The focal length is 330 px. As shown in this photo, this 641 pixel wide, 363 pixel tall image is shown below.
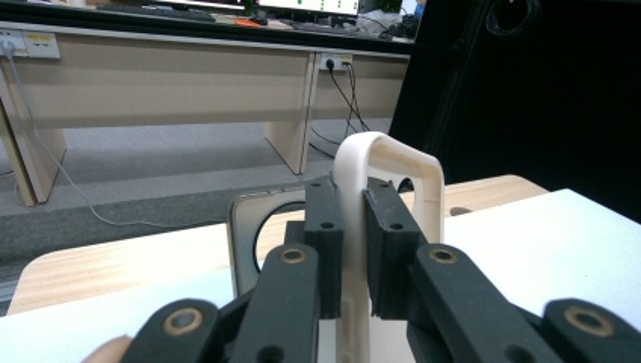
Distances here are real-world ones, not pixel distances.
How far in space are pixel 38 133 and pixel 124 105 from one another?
0.39 m

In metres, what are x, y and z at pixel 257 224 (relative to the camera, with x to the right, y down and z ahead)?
(-0.033, 0.023, 0.176)

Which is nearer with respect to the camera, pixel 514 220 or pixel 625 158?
pixel 514 220

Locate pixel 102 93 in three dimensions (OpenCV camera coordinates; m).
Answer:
(-0.881, -0.359, 1.315)

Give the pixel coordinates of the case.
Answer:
(393,155)

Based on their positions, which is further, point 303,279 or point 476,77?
point 476,77

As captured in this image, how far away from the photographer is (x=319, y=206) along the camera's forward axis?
0.297 feet

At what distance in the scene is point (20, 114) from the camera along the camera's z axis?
1.24 meters

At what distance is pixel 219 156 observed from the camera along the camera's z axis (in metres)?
2.01

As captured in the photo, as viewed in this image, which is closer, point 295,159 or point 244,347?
point 244,347

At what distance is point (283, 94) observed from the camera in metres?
1.61

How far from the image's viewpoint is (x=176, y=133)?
220.2 cm

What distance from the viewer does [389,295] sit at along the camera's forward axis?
80 millimetres

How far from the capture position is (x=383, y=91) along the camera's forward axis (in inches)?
70.68

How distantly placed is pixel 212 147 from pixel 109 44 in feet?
3.02

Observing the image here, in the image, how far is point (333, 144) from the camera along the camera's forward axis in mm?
2234

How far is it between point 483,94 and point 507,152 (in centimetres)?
25.3

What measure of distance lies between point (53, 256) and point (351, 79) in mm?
1508
